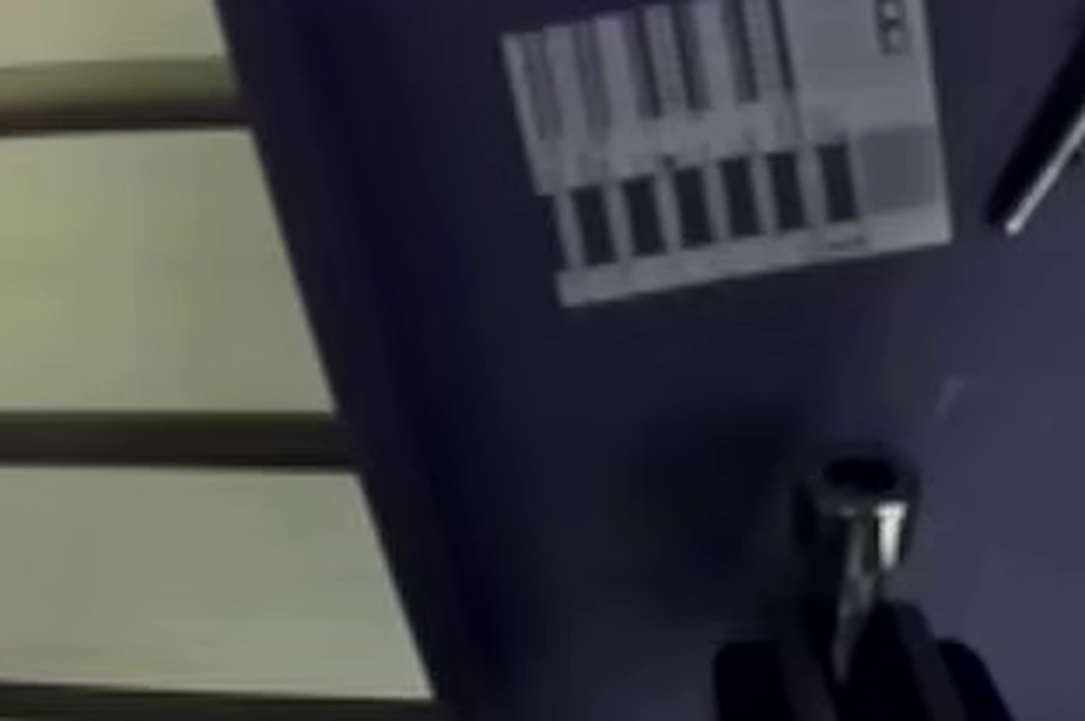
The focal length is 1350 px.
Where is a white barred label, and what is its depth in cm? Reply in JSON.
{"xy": [722, 138], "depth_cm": 15.7}
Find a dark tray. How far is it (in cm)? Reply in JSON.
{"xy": [425, 386], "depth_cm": 17.3}
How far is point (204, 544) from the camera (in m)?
0.194
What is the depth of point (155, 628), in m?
0.202
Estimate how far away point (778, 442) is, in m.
0.180
